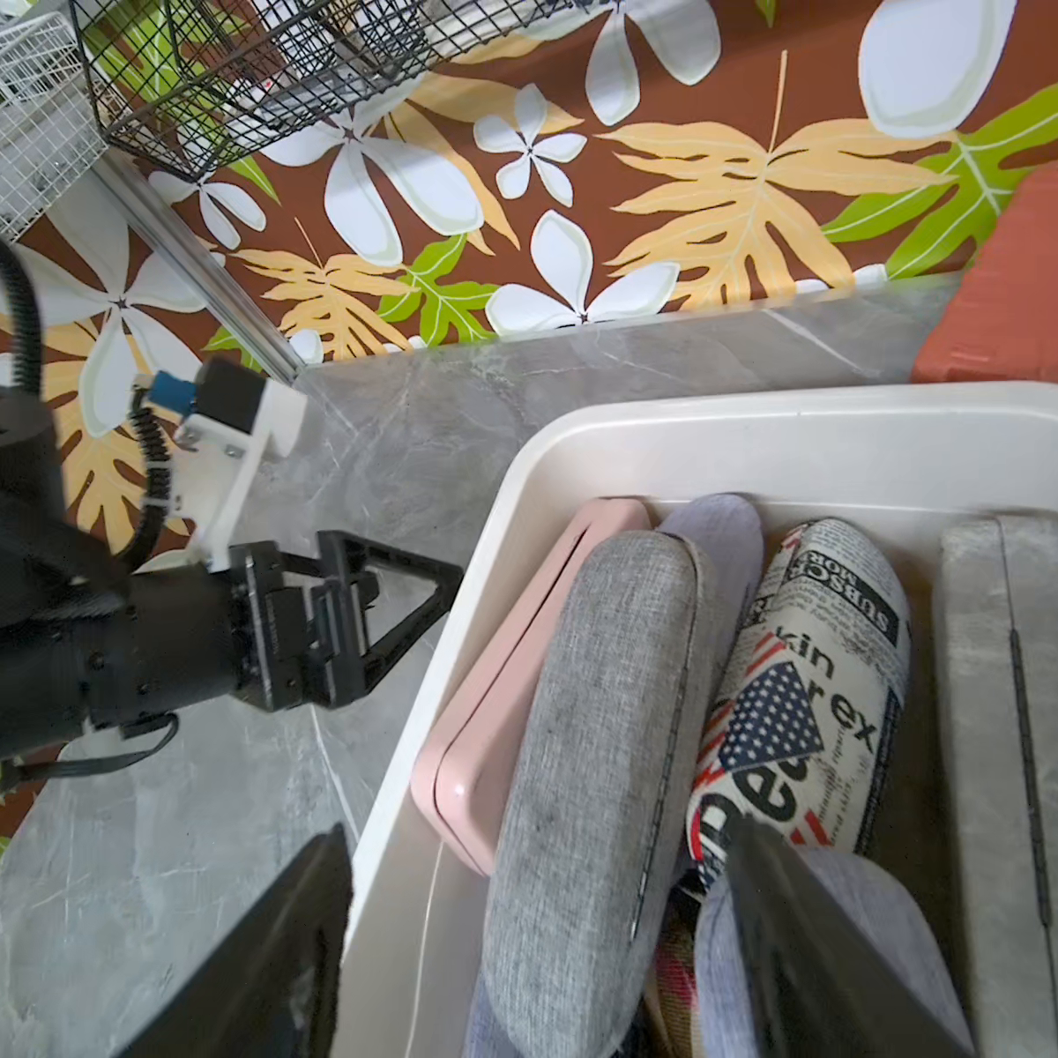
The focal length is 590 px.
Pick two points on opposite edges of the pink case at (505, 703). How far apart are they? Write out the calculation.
Real size ≈ 15.6 cm
Edges: (443, 839), (599, 499)
Size in pixels = √((599 − 443)² + (839 − 499)²) = 374 px
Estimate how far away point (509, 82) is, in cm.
47.3
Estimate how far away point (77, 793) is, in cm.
57.1
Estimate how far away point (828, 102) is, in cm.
41.3
